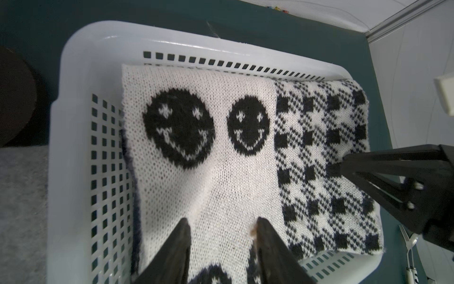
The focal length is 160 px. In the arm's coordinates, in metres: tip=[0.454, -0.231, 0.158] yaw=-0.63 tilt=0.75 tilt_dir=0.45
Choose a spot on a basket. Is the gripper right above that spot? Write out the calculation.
Basket: at (110, 31)
Spot straight below the gripper: (201, 208)
Error right in the image ≈ -0.080 m
Error up in the image ≈ 0.131 m
Image right, in the arm's axes = (cos(yaw), sin(yaw)) = (cos(-0.63), sin(-0.63)) = (0.808, -0.589)
Image up, in the arm's axes = (-sin(yaw), cos(yaw)) = (0.589, 0.808)
Move = error right × image right + error up × image up = -0.080 × (0.808, -0.589) + 0.131 × (0.589, 0.808) = (0.013, 0.153) m
Target = tip + move = (0.454, -0.231) + (0.013, 0.153) = (0.467, -0.078) m
Distance to move = √(0.013² + 0.153²) = 0.154 m
Lined up (within 0.02 m)? 0.154 ≥ 0.02, so no
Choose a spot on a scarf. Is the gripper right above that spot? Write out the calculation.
Scarf: at (209, 184)
Spot straight below the gripper: (201, 208)
Error right in the image ≈ 0.009 m
Error up in the image ≈ 0.019 m
Image right, in the arm's axes = (cos(yaw), sin(yaw)) = (cos(-0.63), sin(-0.63)) = (0.808, -0.589)
Image up, in the arm's axes = (-sin(yaw), cos(yaw)) = (0.589, 0.808)
Move = error right × image right + error up × image up = 0.009 × (0.808, -0.589) + 0.019 × (0.589, 0.808) = (0.018, 0.010) m
Target = tip + move = (0.454, -0.231) + (0.018, 0.010) = (0.472, -0.221) m
Distance to move = √(0.018² + 0.010²) = 0.021 m
Lined up (within 0.02 m)? 0.021 ≥ 0.02, so no
